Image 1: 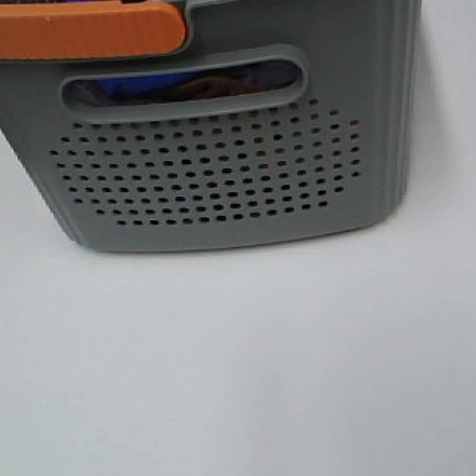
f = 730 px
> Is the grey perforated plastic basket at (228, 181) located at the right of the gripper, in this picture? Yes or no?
No.
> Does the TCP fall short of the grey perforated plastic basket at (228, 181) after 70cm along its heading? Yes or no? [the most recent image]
No.
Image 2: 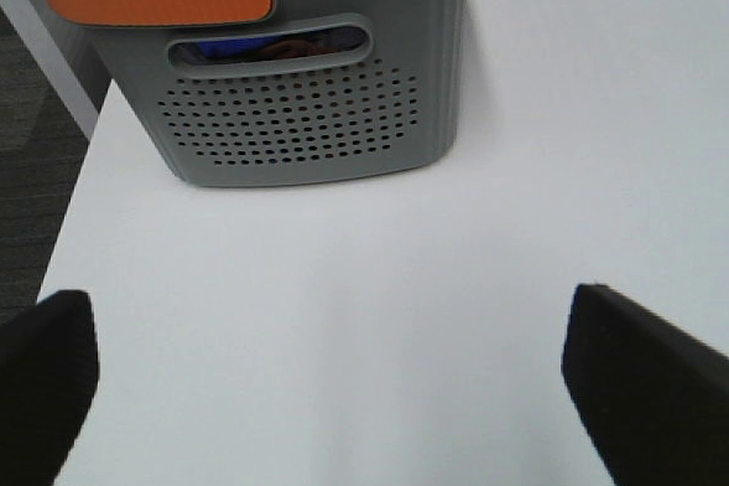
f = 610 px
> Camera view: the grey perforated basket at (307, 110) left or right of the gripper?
Looks like left.
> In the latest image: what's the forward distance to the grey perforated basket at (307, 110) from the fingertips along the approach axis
Roughly 28.4cm.
